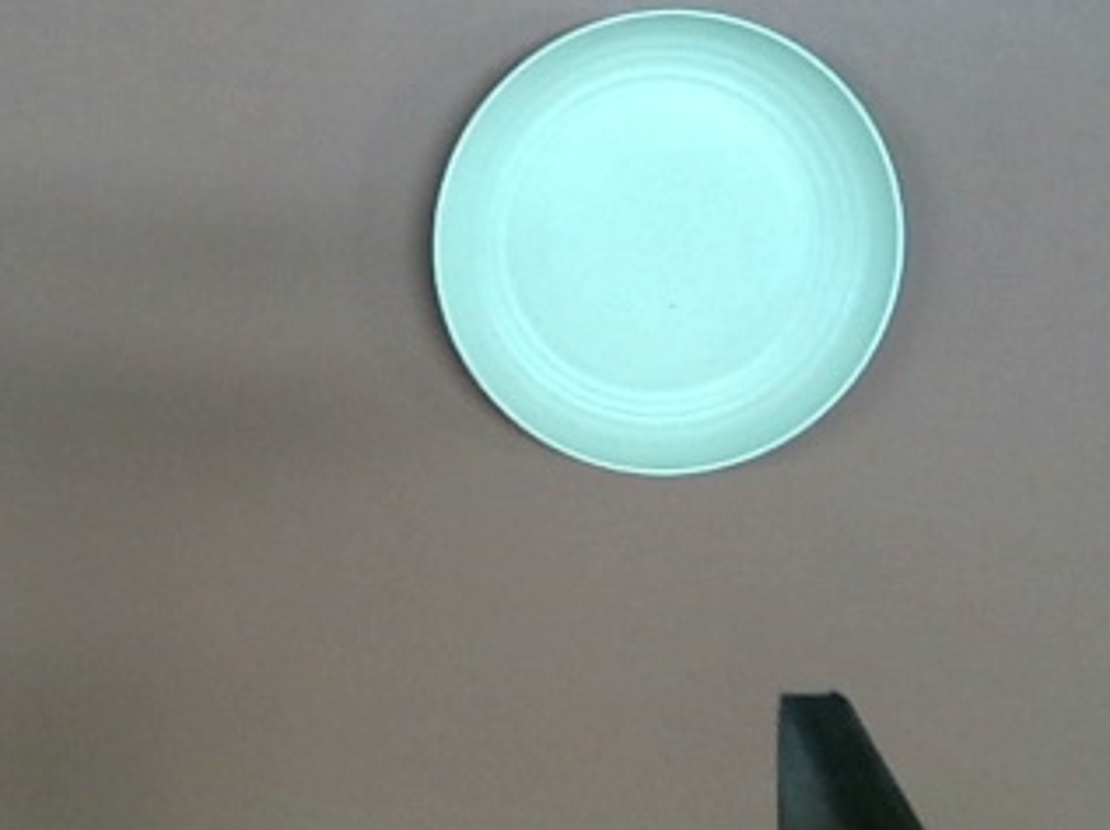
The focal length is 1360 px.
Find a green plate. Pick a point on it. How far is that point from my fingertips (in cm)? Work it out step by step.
Where the fingertips would meet: pixel (381, 723), depth ~ 16.4 cm
Green plate: pixel (667, 232), depth ~ 66.1 cm
Ahead = object depth - fingertip depth = 66.1 - 16.4 = 49.7 cm
Right of the fingertips ~ 10.7 cm
Down from the fingertips ~ -5.8 cm
Distance = sqrt(ahead**2 + right**2 + down**2) = sqrt(49.7**2 + 10.7**2 + (-5.8)**2) = 51.2 cm
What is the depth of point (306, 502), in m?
0.69
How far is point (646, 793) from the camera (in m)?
0.71
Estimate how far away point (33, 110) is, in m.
0.66
